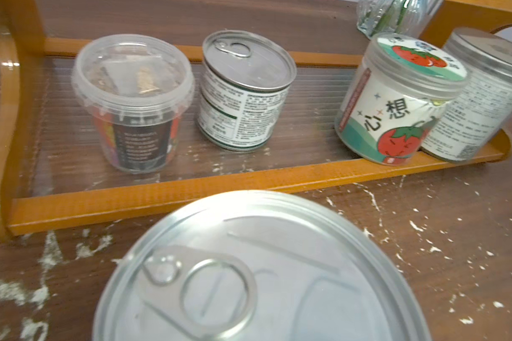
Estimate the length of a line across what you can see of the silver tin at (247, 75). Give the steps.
Actual size ≈ 9.7 cm
Opposite edges: (242, 151), (251, 32)
Size in pixels = √((251 - 242)² + (151 - 32)²) = 119 px
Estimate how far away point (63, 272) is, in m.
0.169
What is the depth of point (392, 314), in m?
0.070
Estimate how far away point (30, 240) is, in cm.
17.5
